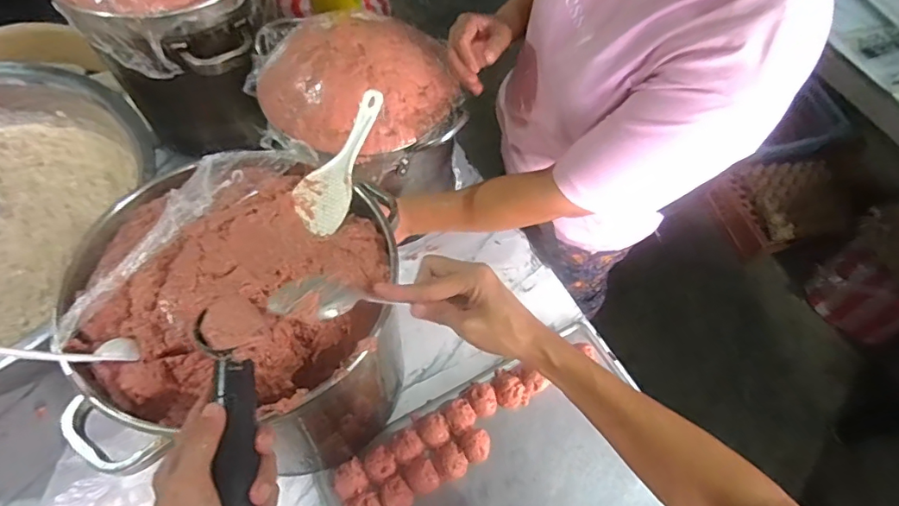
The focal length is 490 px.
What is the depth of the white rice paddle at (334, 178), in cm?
53.6
